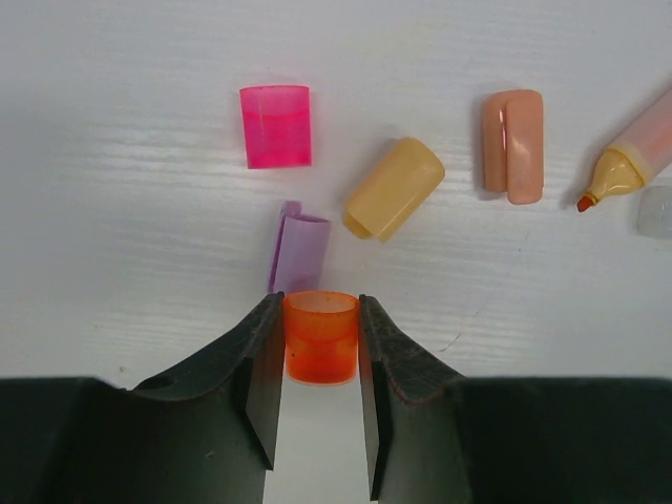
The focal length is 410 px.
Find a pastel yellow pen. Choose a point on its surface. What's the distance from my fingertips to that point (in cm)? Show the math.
Where the fingertips would meet: pixel (322, 302), depth ≈ 14.9 cm
Pastel yellow pen: pixel (631, 162), depth ≈ 16.9 cm
Ahead = object depth − fingertip depth = 16.9 − 14.9 = 2.0 cm
Right of the fingertips ≈ 12.8 cm
Down from the fingertips ≈ -5.6 cm
Straight-line distance = √(ahead² + right² + down²) = √(2.0² + 12.8² + (-5.6)²) = 14.1 cm
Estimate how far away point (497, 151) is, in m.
0.165
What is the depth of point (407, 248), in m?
0.184
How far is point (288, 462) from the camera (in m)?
0.072
